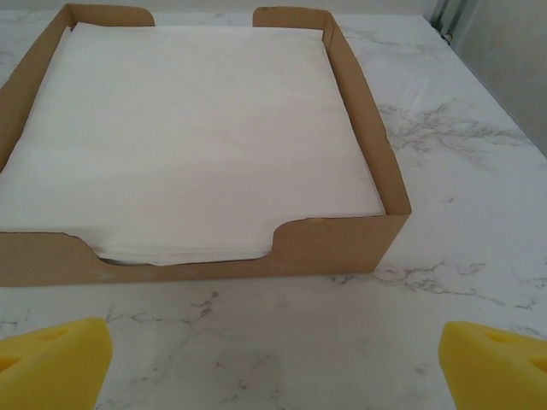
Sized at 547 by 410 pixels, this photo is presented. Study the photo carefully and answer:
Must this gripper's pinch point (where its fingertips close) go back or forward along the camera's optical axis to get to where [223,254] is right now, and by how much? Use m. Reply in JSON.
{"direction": "forward", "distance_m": 0.070}

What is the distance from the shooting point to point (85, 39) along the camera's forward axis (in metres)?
0.244

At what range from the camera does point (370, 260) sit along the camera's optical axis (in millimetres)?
182

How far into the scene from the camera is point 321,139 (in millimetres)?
205

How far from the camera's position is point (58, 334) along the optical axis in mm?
80

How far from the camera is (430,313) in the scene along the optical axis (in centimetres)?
18.4

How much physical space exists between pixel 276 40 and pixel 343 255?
185mm

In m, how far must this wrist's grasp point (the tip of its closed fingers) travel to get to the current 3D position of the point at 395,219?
0.085

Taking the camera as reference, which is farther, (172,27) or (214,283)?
(172,27)

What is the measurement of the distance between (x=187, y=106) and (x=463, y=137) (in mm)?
222

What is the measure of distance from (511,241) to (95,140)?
0.859ft

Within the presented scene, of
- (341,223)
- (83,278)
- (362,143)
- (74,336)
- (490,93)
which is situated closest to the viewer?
(74,336)

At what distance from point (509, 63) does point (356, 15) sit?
0.588 ft

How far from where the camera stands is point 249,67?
242 mm

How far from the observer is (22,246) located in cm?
14.5

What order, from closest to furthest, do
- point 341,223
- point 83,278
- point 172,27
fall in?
point 341,223, point 83,278, point 172,27

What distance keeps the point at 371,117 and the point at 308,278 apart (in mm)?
102

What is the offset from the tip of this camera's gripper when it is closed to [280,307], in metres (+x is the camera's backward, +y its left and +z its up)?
(-0.087, -0.003, -0.018)

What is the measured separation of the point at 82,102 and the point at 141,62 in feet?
0.171

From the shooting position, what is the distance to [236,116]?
20.8 centimetres

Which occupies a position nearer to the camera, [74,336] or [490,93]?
[74,336]

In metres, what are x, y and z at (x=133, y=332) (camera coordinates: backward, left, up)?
(-0.167, 0.070, -0.062)

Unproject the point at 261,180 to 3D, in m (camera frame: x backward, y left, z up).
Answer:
(-0.176, 0.007, 0.014)

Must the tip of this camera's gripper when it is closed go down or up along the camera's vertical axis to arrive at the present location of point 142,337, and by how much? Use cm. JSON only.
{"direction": "down", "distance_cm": 2.9}

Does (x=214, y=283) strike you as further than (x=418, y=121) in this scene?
No

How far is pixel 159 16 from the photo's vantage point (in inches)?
14.66

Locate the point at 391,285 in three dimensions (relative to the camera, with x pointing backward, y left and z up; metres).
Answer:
(-0.192, -0.068, -0.045)
